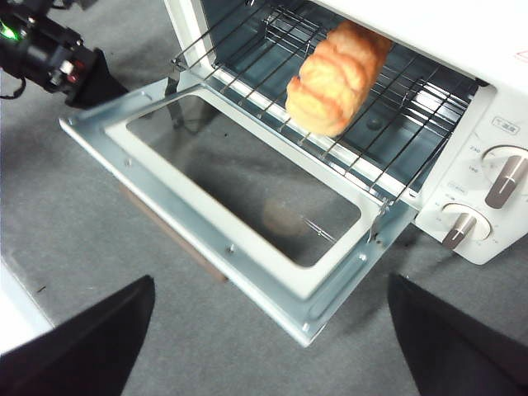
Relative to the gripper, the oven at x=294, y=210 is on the right.
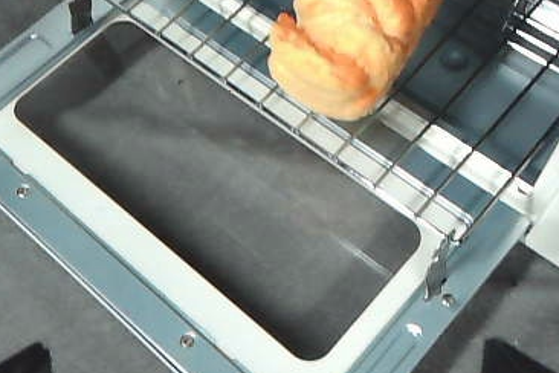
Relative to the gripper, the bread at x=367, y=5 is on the right.
